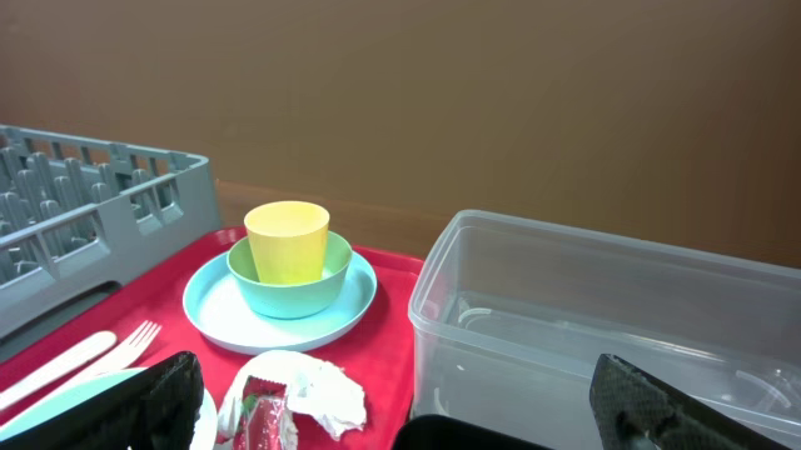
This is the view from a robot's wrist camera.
1. L/R offset to the cup @ (287,240) from the tips? (Unit: cm)
9.6 cm to the left
2. Would the cup @ (287,240) remain out ahead of the end effector after it moves 10 cm forward?
yes
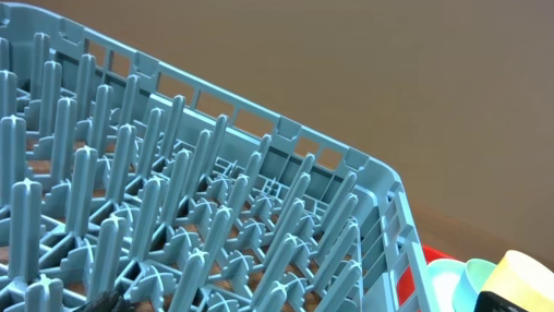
3. L/R offset to the cup @ (527,285) from the tips? (Unit: cm)
22.8 cm to the right
4. Would the cup @ (527,285) remain out ahead of the end effector after it moves 30 cm forward?
no
